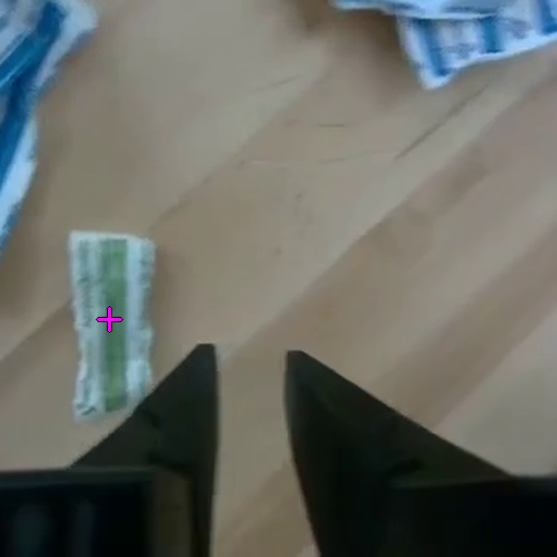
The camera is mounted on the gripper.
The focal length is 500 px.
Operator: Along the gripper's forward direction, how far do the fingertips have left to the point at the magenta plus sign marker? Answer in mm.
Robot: ~32 mm
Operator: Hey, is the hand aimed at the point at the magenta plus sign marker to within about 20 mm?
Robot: No
